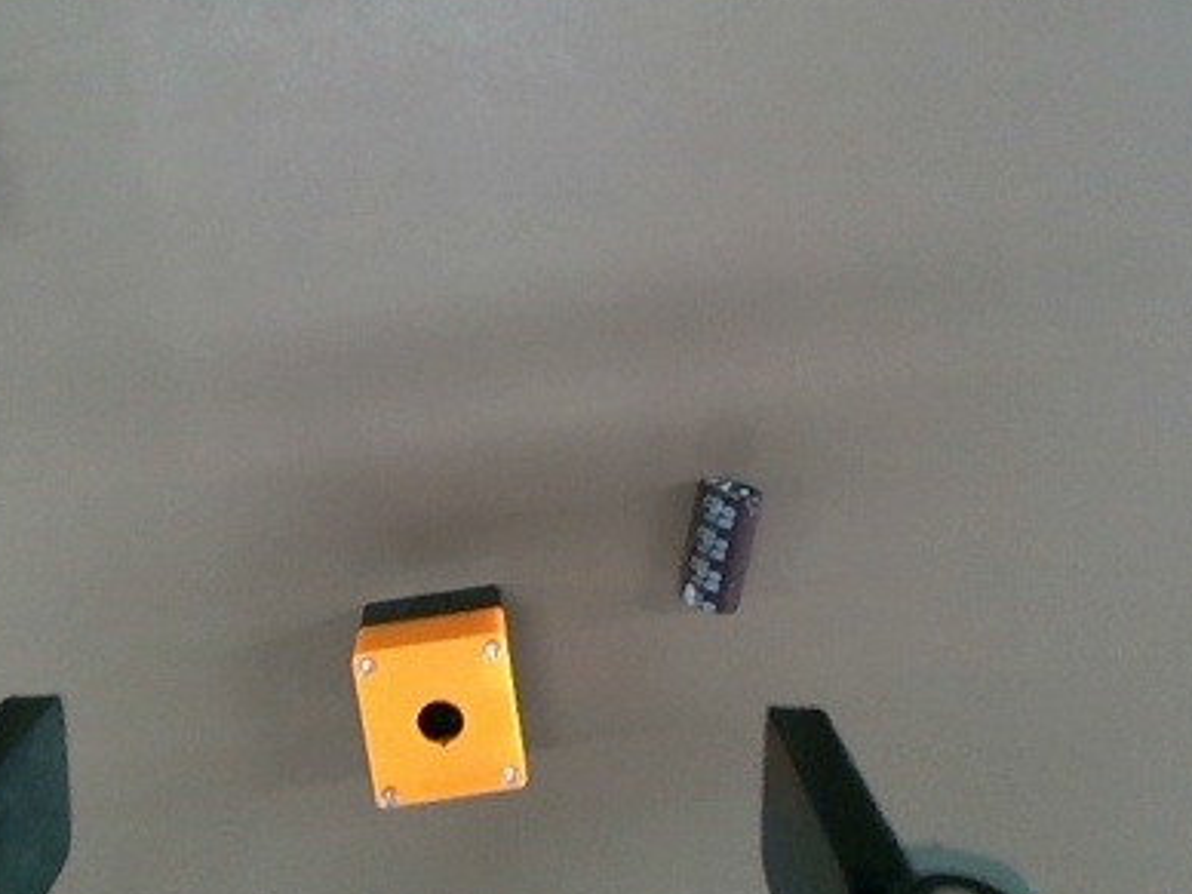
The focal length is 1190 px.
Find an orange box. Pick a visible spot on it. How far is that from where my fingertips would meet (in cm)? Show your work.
Where the fingertips would meet: pixel (427, 735), depth ≈ 16.4 cm
Orange box: pixel (431, 652), depth ≈ 55.0 cm
Ahead = object depth − fingertip depth = 55.0 − 16.4 = 38.6 cm
Right of the fingertips ≈ -2.3 cm
Down from the fingertips ≈ 10.2 cm
Distance = √(ahead² + right² + down²) = √(38.6² + (-2.3)² + 10.2²) = 40.0 cm
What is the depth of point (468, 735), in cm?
55.6
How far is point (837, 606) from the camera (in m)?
0.62
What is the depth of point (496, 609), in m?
0.58
